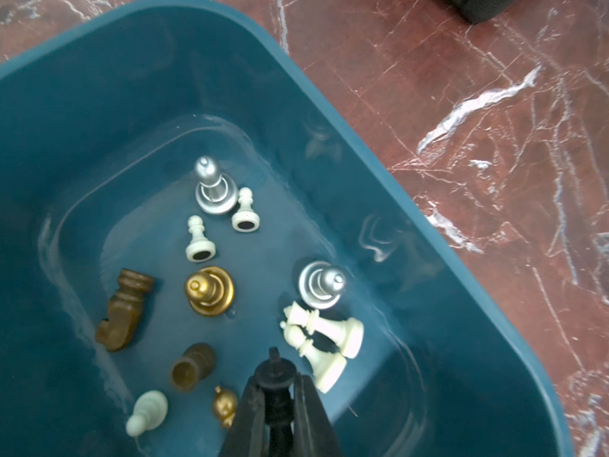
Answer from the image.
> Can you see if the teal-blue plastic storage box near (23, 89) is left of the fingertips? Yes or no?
yes
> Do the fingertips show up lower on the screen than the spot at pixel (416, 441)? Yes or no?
No.
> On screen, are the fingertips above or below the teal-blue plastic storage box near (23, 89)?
In the picture, the fingertips are below the teal-blue plastic storage box near (23, 89).
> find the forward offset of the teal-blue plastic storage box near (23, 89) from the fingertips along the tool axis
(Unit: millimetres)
The teal-blue plastic storage box near (23, 89) is 61 millimetres ahead.
